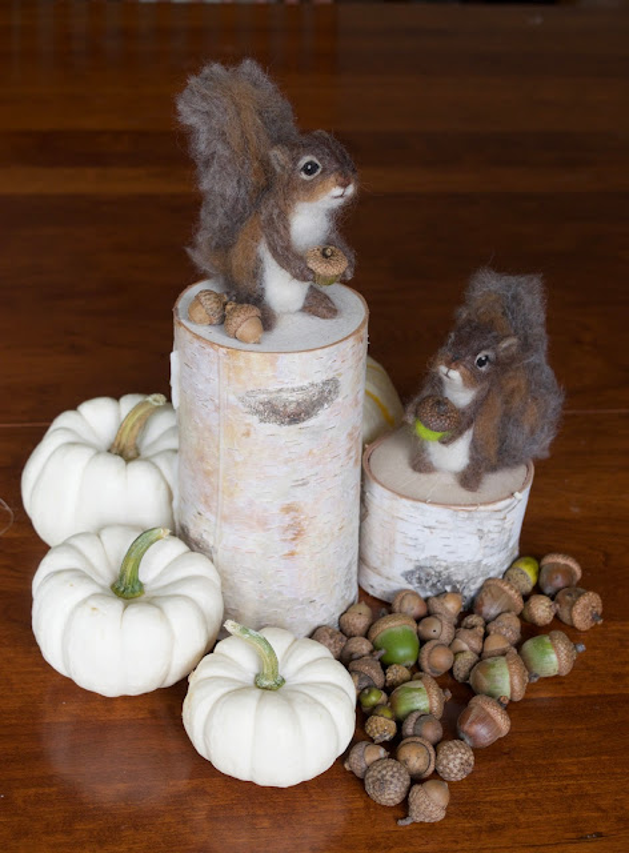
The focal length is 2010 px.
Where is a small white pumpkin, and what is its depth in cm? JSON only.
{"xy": [125, 609], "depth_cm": 89.8}
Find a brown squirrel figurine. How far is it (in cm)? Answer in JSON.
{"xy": [263, 191], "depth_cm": 88.4}
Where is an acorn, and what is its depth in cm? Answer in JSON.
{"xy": [549, 655], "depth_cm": 93.5}
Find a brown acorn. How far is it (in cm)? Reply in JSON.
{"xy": [501, 676], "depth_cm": 91.9}
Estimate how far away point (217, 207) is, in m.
0.893
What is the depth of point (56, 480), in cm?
98.2
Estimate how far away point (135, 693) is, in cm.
90.8
